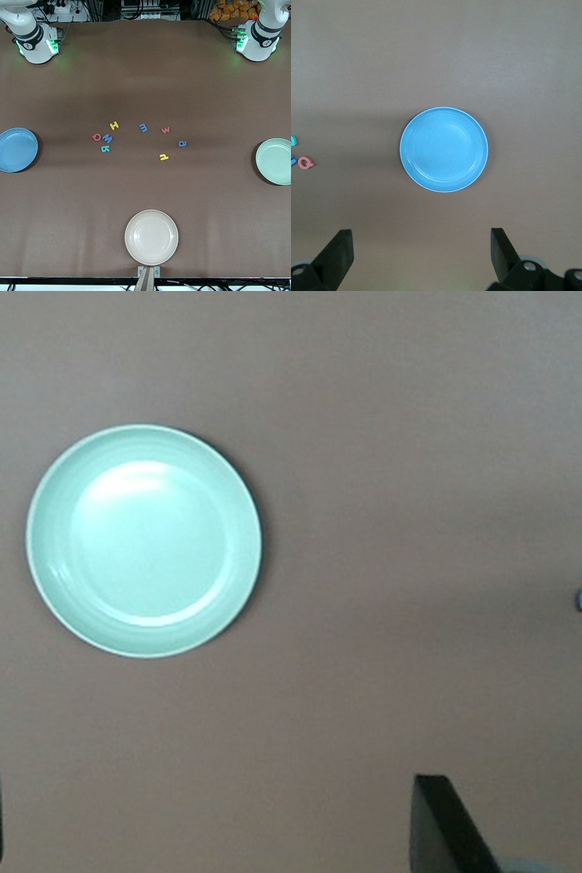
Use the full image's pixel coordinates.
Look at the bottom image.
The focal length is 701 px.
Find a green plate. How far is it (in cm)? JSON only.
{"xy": [143, 541], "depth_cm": 61.4}
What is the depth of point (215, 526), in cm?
60.9
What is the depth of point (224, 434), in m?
0.60
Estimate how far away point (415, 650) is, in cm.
62.5
